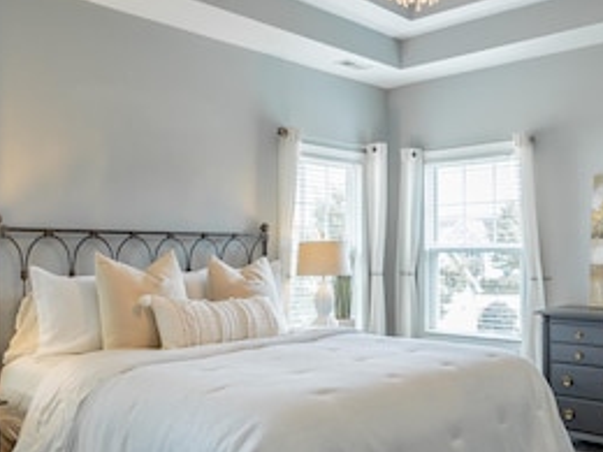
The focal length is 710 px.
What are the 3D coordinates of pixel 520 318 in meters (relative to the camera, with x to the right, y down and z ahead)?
(1.63, 0.70, 5.30)

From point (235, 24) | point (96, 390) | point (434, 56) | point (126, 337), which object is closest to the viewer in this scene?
point (96, 390)

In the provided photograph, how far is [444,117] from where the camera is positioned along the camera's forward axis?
19.0ft

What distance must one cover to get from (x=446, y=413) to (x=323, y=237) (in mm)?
2983

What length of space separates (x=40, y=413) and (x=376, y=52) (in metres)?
3.56

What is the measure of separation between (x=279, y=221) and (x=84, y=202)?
5.06 feet

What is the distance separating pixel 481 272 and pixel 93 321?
3.25 m

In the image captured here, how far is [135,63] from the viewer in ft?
14.0

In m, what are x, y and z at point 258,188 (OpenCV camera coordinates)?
(-0.31, -0.26, 5.01)

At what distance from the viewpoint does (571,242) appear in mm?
5080

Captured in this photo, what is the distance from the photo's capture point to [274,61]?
5.15 m

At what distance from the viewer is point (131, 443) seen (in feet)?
8.24

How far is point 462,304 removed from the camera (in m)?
5.73

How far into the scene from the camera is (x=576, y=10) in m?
4.61

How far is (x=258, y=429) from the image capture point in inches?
86.1

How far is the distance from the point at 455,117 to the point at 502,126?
1.37ft

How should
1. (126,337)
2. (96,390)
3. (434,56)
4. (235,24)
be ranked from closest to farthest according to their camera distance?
(96,390) → (126,337) → (235,24) → (434,56)

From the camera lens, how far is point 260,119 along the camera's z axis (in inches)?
198

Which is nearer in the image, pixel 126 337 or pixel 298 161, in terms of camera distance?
pixel 126 337

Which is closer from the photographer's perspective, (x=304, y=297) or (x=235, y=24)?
(x=235, y=24)

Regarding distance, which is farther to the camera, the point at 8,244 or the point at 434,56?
the point at 434,56

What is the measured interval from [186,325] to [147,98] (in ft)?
5.10

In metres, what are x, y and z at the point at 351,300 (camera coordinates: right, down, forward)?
(0.39, 0.59, 5.59)
